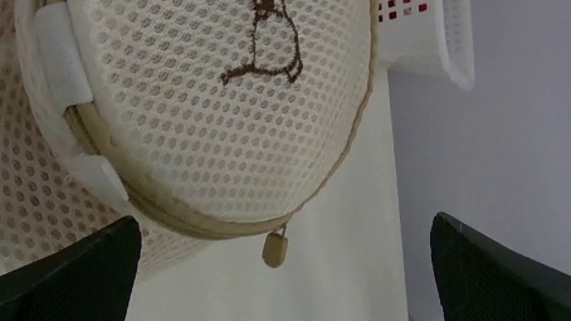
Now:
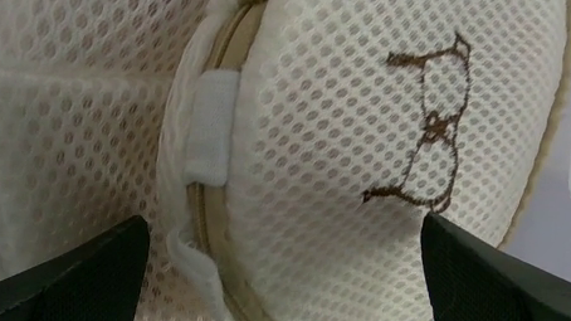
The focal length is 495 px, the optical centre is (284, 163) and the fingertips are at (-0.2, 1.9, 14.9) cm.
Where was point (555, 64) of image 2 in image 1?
out of view
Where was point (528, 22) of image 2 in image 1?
out of view
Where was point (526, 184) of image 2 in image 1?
[370, 36]
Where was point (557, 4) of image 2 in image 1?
out of view
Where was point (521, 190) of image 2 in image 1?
[367, 42]
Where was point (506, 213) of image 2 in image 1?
[360, 63]
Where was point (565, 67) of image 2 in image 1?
out of view
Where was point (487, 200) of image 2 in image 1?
[334, 54]
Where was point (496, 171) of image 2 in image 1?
[332, 28]
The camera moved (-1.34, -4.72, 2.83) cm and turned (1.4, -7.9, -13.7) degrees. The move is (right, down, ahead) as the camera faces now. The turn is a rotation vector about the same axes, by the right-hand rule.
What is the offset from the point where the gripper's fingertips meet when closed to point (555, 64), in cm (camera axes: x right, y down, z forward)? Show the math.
In image 1: out of view, so can't triangulate
Depth by eye ≈ 17.5 cm
Right of the camera = (x − centre x) × depth / focal length = (555 − 284) × 17.5 / 495 = 9.6 cm
Down from the camera = (y − centre y) × depth / focal length = (64 − 163) × 17.5 / 495 = -3.5 cm
Offset = (right, down, depth) − fingertips = (9.6, -3.5, 17.5) − (-0.2, 1.9, 14.9) = (9.8, -5.4, 2.6) cm
Between the fingers? no
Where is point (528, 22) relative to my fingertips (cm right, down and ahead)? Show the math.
In image 1: out of view, so can't triangulate
Depth by eye ≈ 15.9 cm
Right of the camera = (x − centre x) × depth / focal length = (528 − 284) × 15.9 / 495 = 7.8 cm
Down from the camera = (y − centre y) × depth / focal length = (22 − 163) × 15.9 / 495 = -4.5 cm
Offset = (right, down, depth) − fingertips = (7.8, -4.5, 15.9) − (-0.2, 1.9, 14.9) = (8.0, -6.4, 1.0) cm
Between the fingers? no
